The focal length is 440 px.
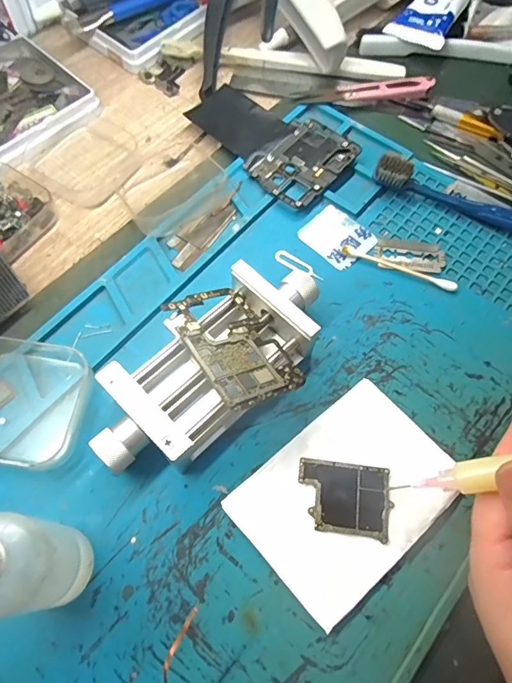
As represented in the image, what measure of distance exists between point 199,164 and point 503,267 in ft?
0.671

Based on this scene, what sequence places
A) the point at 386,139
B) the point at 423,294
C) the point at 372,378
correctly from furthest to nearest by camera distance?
the point at 386,139, the point at 423,294, the point at 372,378

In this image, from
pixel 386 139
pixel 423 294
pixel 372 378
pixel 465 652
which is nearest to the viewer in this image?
pixel 465 652

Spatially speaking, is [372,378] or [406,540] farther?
[372,378]

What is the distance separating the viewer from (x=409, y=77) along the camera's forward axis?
35.2 centimetres

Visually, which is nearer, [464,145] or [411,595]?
[411,595]

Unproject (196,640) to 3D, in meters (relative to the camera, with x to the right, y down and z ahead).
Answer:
(-0.026, 0.130, 0.180)

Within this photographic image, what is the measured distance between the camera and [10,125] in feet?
1.053

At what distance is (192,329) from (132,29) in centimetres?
30.3

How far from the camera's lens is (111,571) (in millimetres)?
190

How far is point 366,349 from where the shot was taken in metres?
0.250

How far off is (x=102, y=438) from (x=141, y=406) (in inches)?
0.91

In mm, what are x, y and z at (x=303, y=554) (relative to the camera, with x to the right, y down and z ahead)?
(21, 99, 195)

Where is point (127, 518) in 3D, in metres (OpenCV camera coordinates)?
(-0.062, 0.085, 0.202)

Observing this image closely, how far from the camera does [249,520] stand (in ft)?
0.659

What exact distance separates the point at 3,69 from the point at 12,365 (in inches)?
10.01

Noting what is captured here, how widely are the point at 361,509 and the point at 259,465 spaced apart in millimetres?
53

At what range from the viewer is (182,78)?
353 mm

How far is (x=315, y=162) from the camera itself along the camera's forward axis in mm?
304

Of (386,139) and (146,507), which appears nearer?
(146,507)

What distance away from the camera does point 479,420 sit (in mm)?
232

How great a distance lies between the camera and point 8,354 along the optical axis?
9.16 inches

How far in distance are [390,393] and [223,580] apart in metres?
0.127
